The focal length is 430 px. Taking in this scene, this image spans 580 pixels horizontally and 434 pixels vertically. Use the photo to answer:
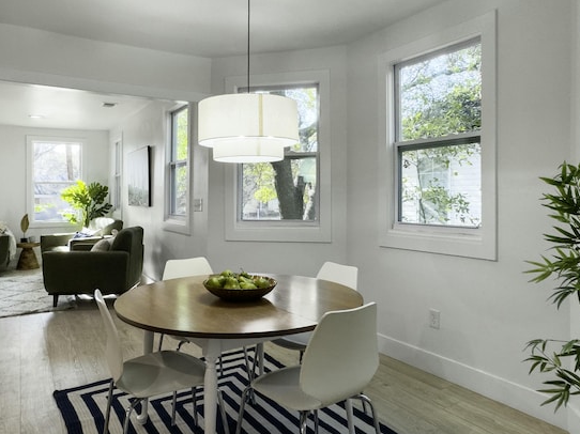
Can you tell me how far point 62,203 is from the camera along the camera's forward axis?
7559 mm

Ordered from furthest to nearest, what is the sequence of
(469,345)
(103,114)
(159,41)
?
1. (103,114)
2. (159,41)
3. (469,345)

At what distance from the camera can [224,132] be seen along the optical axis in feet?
6.85

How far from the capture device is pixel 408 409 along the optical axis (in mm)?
2460

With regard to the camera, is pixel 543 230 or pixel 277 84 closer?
pixel 543 230

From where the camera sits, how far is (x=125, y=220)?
6.72 m

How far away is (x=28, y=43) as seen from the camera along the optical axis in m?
3.04

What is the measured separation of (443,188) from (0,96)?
5312 mm

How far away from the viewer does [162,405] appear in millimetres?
2453

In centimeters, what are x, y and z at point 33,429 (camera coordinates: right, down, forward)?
(-131, 108, 216)

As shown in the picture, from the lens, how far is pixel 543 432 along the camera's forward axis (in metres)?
2.26

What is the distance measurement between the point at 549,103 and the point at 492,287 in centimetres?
106

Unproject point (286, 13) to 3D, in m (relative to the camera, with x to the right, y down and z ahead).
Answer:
(-0.03, -1.40, 2.91)

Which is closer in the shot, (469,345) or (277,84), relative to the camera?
(469,345)

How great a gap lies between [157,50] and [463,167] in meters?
2.62

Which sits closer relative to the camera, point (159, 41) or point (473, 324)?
point (473, 324)

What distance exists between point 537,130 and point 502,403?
154 cm

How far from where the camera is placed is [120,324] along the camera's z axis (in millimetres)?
3961

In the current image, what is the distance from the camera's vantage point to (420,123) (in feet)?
10.0

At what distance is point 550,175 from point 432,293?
3.47ft

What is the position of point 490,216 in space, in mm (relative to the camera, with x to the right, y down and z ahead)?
(1167, -5, 2557)

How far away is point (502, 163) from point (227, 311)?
1.78 meters

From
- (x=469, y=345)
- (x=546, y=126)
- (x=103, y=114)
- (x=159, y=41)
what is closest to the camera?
(x=546, y=126)
